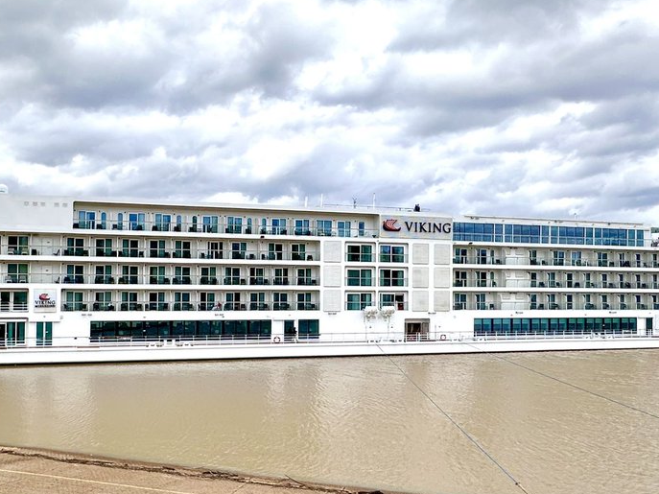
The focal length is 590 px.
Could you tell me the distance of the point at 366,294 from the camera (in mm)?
42931

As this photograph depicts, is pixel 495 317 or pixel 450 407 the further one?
pixel 495 317

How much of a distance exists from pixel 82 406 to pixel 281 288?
19821 mm

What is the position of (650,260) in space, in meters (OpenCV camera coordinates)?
(26.08, 1.27, 53.44)

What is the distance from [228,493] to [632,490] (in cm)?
1039

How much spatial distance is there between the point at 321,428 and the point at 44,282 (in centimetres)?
2195

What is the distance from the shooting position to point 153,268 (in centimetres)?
3747

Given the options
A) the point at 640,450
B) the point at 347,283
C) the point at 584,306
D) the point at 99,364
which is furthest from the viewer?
the point at 584,306

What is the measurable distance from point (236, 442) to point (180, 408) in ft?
16.7

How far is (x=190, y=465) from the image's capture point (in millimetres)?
15694

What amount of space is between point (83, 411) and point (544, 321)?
3750 cm

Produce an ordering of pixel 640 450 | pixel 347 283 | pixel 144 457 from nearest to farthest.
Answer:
pixel 144 457
pixel 640 450
pixel 347 283

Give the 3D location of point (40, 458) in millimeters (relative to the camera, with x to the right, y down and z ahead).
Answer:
(-7883, 5805, 15027)

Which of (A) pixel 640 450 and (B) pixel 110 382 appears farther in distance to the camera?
(B) pixel 110 382

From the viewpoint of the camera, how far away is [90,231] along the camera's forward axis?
34.9 metres

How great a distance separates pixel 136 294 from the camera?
36787 mm

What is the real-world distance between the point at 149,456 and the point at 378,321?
27725mm

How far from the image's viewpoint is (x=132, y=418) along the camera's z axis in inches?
803

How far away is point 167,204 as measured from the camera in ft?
124

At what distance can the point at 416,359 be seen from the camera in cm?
3986

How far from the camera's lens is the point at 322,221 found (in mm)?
42534

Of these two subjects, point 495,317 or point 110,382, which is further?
point 495,317

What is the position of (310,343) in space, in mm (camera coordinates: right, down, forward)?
(-1398, 6383, 38726)
